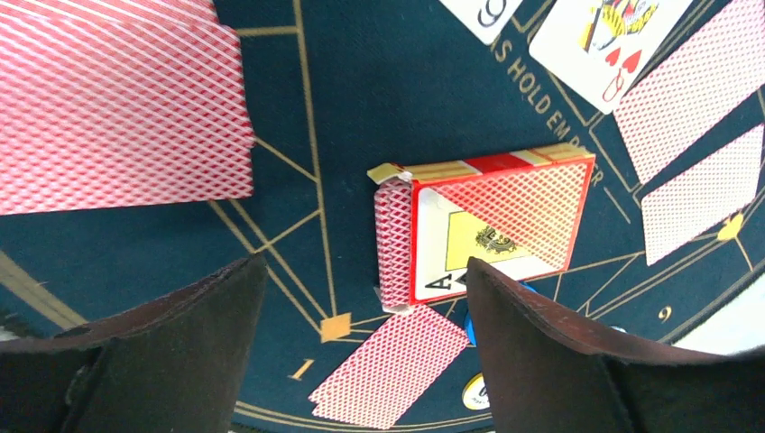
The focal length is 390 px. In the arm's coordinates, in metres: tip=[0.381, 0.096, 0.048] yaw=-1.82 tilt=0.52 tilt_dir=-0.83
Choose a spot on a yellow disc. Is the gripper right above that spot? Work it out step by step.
Yellow disc: pixel (474, 394)
Going straight down, the gripper lands at: (345, 224)
Error right in the image ~ 0.090 m
Error up in the image ~ -0.150 m
Image right, in the arm's axes = (cos(yaw), sin(yaw)) = (cos(-1.82), sin(-1.82)) = (-0.247, -0.969)
Image up, in the arm's axes = (-sin(yaw), cos(yaw)) = (0.969, -0.247)
Move = error right * image right + error up * image up = 0.090 * (-0.247, -0.969) + (-0.150) * (0.969, -0.247) = (-0.168, -0.050) m
Goal = tip + move = (0.381, 0.096) + (-0.168, -0.050) = (0.213, 0.046) m
Length of the move = sqrt((-0.168)**2 + (-0.050)**2) = 0.175 m
Lined up (within 0.02 m)? 0.175 >= 0.02, so no
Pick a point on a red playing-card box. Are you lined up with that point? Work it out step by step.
Red playing-card box: pixel (490, 207)
Going straight down, the gripper lands at: (345, 224)
Error right in the image ~ 0.061 m
Error up in the image ~ 0.011 m
Image right, in the arm's axes = (cos(yaw), sin(yaw)) = (cos(-1.82), sin(-1.82)) = (-0.247, -0.969)
Image up, in the arm's axes = (-sin(yaw), cos(yaw)) = (0.969, -0.247)
Move = error right * image right + error up * image up = 0.061 * (-0.247, -0.969) + 0.011 * (0.969, -0.247) = (-0.004, -0.062) m
Goal = tip + move = (0.381, 0.096) + (-0.004, -0.062) = (0.377, 0.034) m
Length of the move = sqrt((-0.004)**2 + (-0.062)**2) = 0.062 m
Lined up (within 0.02 m)? 0.062 >= 0.02, so no
